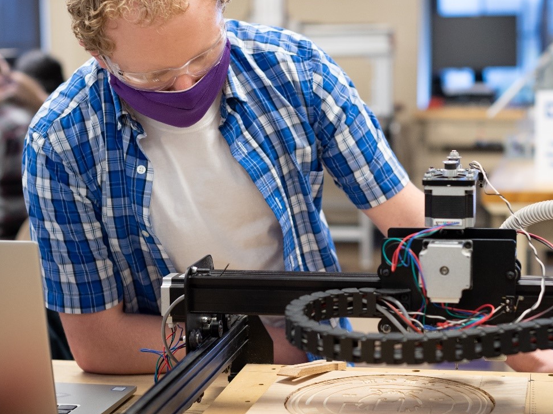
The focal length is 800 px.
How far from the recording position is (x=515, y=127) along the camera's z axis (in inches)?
240

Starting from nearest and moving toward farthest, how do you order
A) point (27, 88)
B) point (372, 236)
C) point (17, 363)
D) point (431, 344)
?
point (431, 344) → point (17, 363) → point (27, 88) → point (372, 236)

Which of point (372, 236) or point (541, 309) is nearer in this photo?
point (541, 309)

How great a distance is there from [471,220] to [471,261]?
0.05 metres

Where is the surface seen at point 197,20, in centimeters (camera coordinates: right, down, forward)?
(-11, -25, 108)

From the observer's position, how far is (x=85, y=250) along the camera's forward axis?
4.16 feet

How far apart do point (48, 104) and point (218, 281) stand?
46cm

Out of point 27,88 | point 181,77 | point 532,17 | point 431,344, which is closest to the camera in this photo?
point 431,344

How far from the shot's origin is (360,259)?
5666mm

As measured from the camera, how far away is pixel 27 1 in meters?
5.71

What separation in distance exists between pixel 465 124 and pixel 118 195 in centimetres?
530

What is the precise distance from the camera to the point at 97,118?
1.24 metres

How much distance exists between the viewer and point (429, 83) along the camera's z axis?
280 inches

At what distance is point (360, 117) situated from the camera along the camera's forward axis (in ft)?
4.24

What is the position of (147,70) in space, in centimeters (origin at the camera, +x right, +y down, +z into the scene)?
(-18, -19, 110)

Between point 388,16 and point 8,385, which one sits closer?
point 8,385

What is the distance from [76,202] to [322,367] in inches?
18.7

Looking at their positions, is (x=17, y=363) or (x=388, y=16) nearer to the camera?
(x=17, y=363)

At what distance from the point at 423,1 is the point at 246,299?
21.1 ft

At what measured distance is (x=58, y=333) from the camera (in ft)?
5.80

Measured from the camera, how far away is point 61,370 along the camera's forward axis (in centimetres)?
129

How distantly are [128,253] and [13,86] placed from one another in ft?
6.32

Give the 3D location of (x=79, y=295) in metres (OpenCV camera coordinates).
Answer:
(-0.31, 0.14, 1.27)
